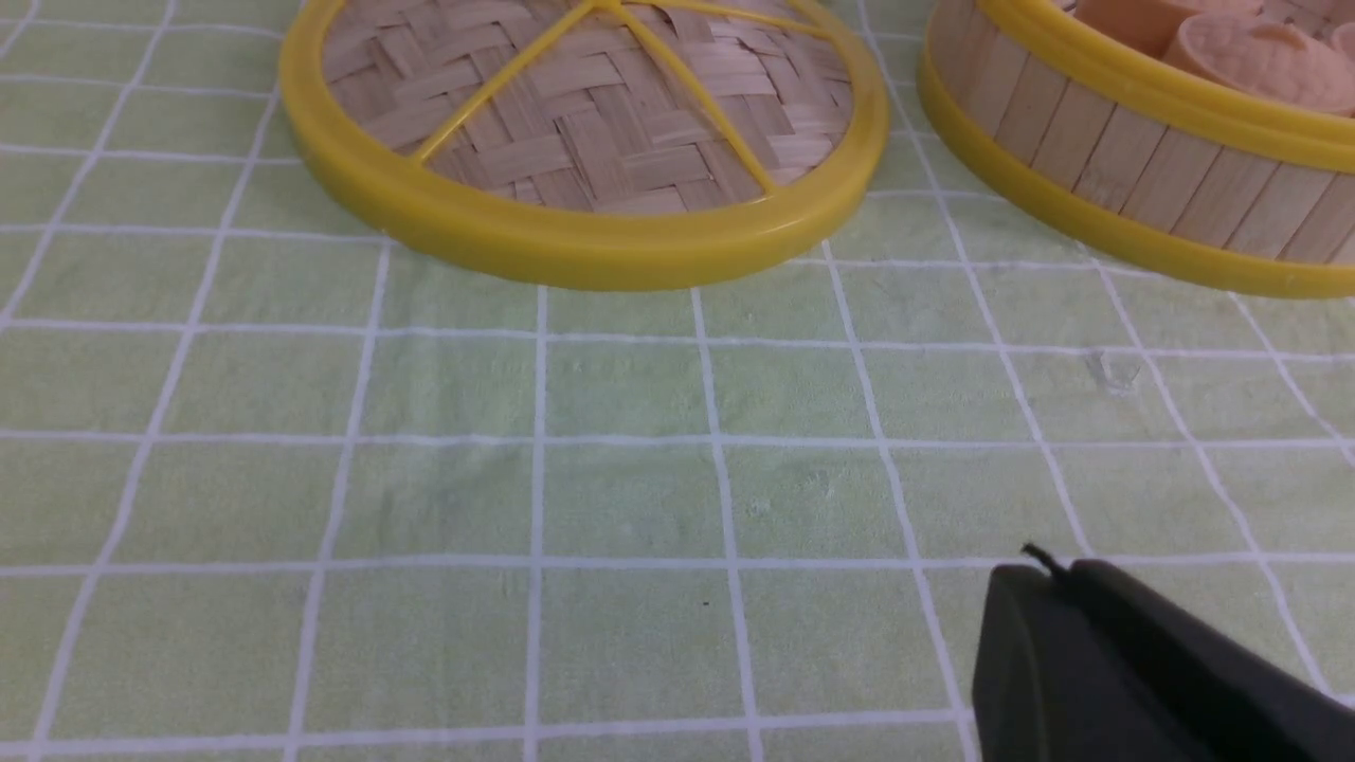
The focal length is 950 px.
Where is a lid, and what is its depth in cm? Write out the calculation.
Location: (609, 107)
Edges: (342, 106), (851, 106)
Size in the image = 851 - 342 = 509 px
Actual size ≈ 17.6 cm
Distance = focal length × actual size / size in the image = 950 × 17.6 / 509 = 32.8 cm
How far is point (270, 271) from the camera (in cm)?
28.1
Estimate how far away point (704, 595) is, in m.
0.229
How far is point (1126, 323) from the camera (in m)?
0.319
